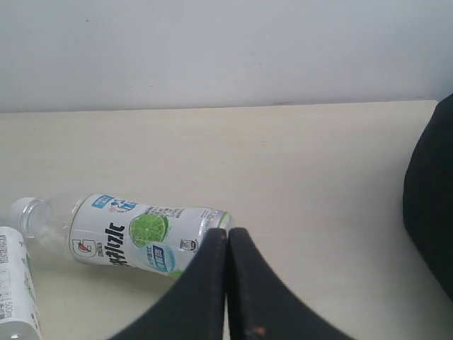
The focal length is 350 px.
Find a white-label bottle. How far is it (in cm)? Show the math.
Pixel: (95, 229)
Edge pixels: (115, 264), (123, 200)
Size in pixels = sqrt((123 - 115)^2 + (264 - 200)^2) = 64 px
Actual size: about 5.8 cm
Distance from the camera = focal length * actual size / size in pixels = 350 * 5.8 / 64 = 31.7 cm
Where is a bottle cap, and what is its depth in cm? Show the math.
Pixel: (21, 205)
Edge pixels: (20, 232), (22, 198)
Size in pixels = sqrt((22 - 20)^2 + (232 - 198)^2) = 34 px
Actual size: about 3.5 cm
Distance from the camera = focal length * actual size / size in pixels = 350 * 3.5 / 34 = 36.0 cm
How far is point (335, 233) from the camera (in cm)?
38.9
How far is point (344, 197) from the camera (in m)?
0.440
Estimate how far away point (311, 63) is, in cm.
66.3
